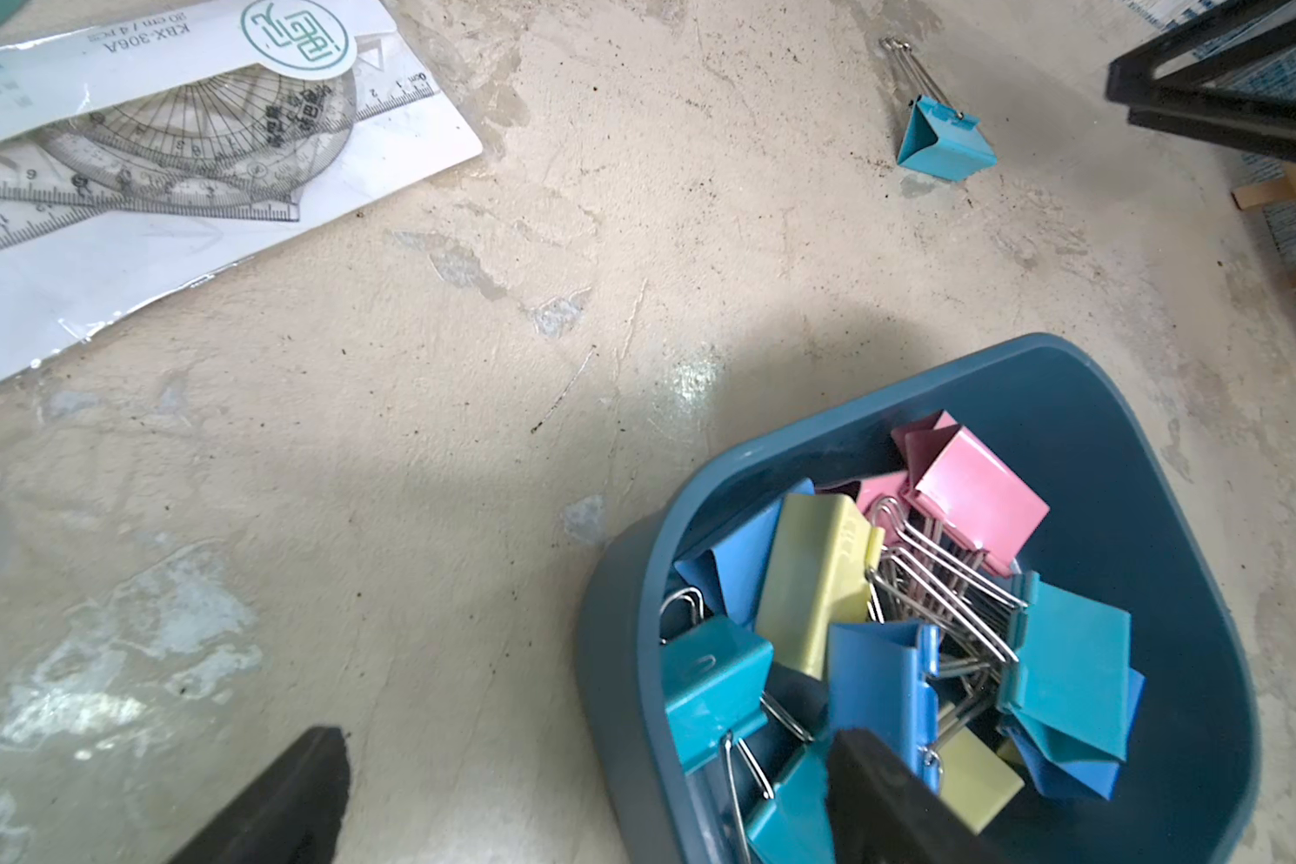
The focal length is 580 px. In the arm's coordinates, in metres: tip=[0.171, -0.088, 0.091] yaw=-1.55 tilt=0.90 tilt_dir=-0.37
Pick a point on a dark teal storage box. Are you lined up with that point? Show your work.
Dark teal storage box: at (1128, 859)
Where the gripper would land if lowered vertically: (485, 715)
Gap right in the picture ≈ 0.196 m
Gap up in the picture ≈ -0.044 m
Picture right, in the arm's axes = (cos(yaw), sin(yaw)) = (cos(-1.55), sin(-1.55)) = (0.021, -1.000)
Picture up, in the arm's axes = (-sin(yaw), cos(yaw)) = (1.000, 0.021)
Move = gap right · picture right + gap up · picture up = 0.196 · (0.021, -1.000) + (-0.044) · (1.000, 0.021) = (-0.040, -0.197) m
Target = tip + move = (0.171, -0.088) + (-0.040, -0.197) = (0.131, -0.285) m
Distance to move = √((-0.040)² + (-0.197)²) = 0.201 m
Lined up (within 0.02 m)? 0.201 ≥ 0.02, so no
